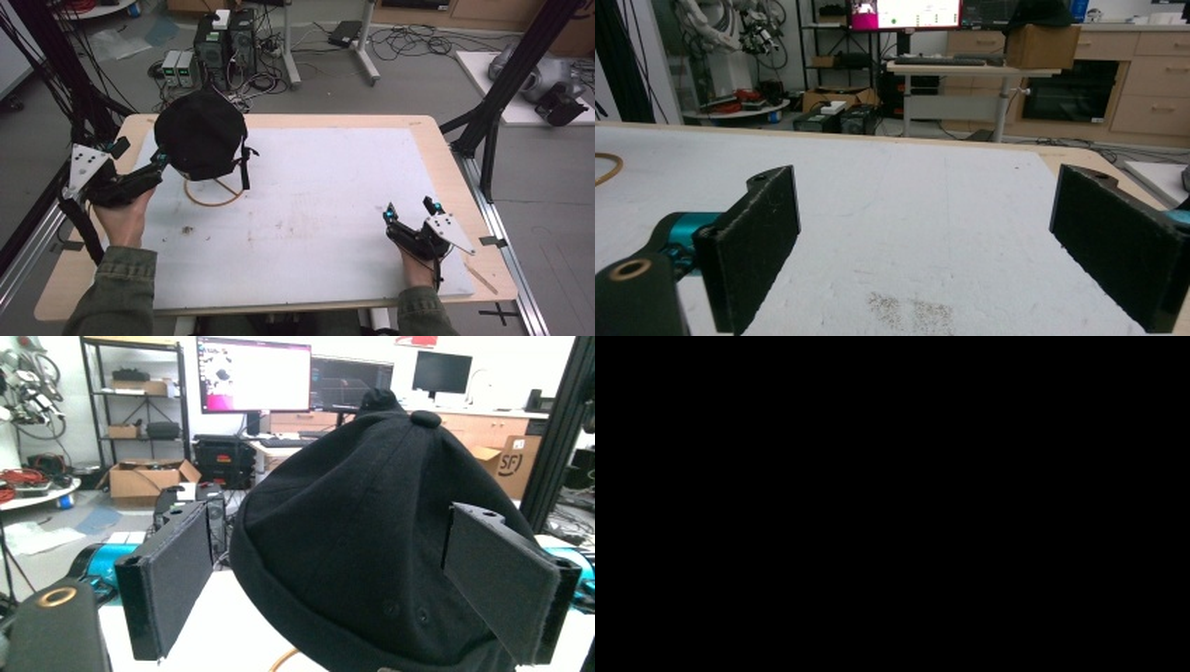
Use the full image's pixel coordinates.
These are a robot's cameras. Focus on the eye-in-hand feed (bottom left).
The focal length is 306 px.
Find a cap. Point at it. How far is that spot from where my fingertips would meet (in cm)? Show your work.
Where the fingertips would meet: at (324, 523), depth ≈ 11.4 cm
Cap: at (373, 526), depth ≈ 13.9 cm
Ahead = object depth − fingertip depth = 13.9 − 11.4 = 2.5 cm
Right of the fingertips ≈ 2.4 cm
Down from the fingertips ≈ 0.2 cm
Distance = √(ahead² + right² + down²) = √(2.5² + 2.4² + 0.2²) = 3.5 cm
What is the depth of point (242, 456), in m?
2.753
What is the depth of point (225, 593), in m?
0.433
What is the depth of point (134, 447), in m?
2.853
